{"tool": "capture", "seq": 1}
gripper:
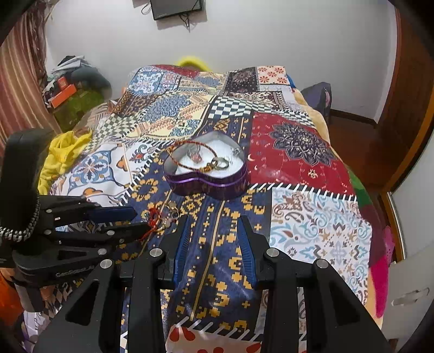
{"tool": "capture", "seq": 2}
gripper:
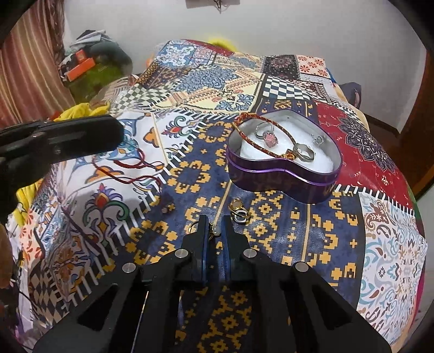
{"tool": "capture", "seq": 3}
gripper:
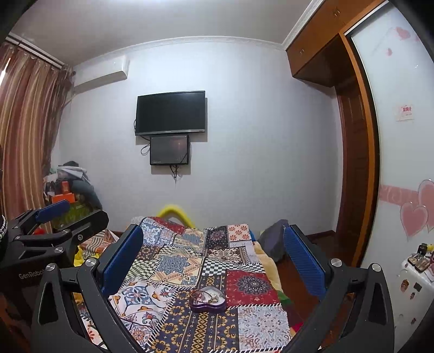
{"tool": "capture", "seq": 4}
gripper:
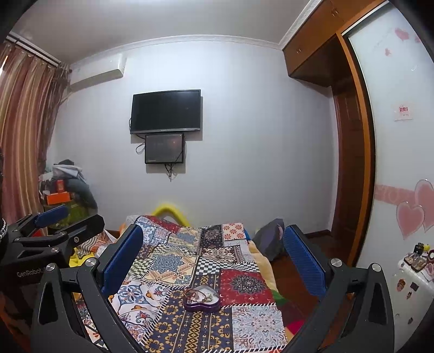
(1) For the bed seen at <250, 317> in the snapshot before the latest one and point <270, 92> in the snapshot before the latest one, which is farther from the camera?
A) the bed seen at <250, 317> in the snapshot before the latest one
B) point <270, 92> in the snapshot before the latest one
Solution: B
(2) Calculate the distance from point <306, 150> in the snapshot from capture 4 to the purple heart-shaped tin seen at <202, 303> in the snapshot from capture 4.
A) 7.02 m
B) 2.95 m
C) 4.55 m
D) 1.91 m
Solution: D
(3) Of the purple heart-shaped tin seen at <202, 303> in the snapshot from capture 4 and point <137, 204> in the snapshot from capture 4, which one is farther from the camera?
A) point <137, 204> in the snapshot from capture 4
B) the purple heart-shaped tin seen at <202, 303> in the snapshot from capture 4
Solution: A
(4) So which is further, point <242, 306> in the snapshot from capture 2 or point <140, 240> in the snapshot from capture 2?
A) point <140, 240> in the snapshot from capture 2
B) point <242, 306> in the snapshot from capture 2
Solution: A
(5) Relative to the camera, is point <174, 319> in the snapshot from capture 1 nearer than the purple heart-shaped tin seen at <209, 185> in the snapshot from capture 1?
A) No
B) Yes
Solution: B
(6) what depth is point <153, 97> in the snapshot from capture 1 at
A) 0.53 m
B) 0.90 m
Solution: A
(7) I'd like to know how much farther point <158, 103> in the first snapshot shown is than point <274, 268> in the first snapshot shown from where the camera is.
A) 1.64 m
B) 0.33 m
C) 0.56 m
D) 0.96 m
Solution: B
